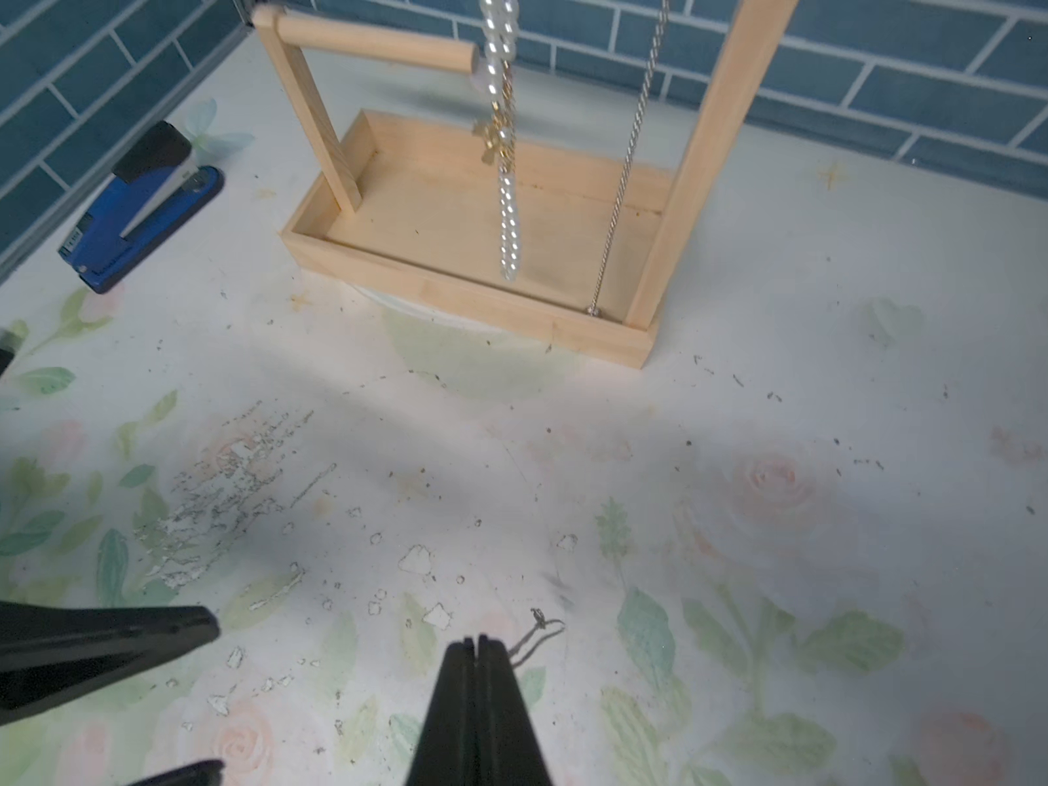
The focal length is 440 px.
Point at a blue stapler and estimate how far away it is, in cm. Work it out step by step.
Location: (160, 187)
Edges: (75, 268), (192, 151)
Size in the image = √((192 - 75)² + (268 - 151)²) = 165 px
Actual size ≈ 14.2 cm
Depth = focal length · actual size / size in the image = 440 · 14.2 / 165 = 37.9 cm
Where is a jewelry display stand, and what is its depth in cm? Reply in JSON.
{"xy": [392, 224], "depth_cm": 40.4}
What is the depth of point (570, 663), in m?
0.263
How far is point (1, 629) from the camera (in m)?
0.107
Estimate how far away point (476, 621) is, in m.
0.276
